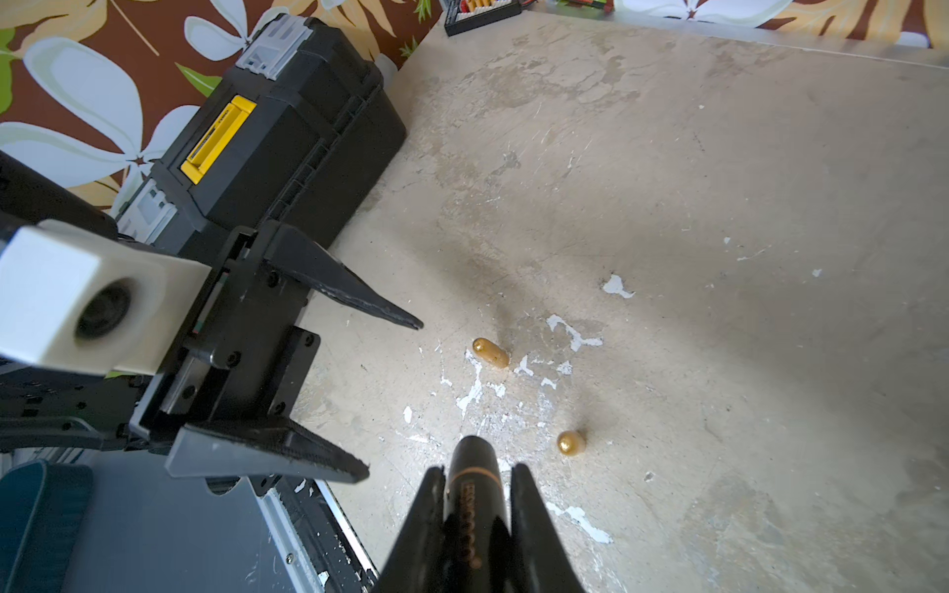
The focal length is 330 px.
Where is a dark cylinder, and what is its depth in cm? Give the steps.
Pixel: (476, 517)
Edges: (446, 514), (505, 514)
Size in the image = 505 - 446 = 59 px
Real size: about 1.4 cm
Depth = focal length * real size / size in the image = 330 * 1.4 / 59 = 7.8 cm
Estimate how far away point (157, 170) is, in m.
0.462
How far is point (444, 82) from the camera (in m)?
0.585
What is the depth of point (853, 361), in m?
0.268
